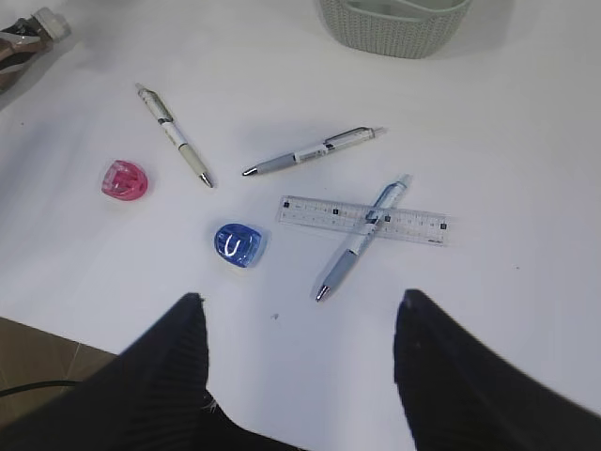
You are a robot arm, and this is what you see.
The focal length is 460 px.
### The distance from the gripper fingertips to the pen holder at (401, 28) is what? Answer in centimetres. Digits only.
37.5

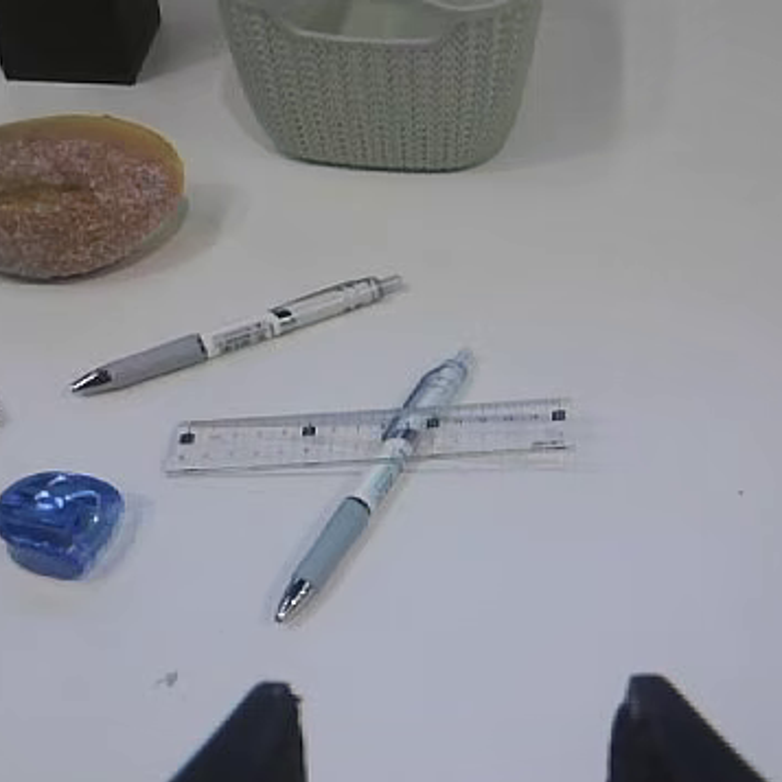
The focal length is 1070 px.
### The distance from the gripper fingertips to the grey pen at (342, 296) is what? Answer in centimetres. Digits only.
37.3

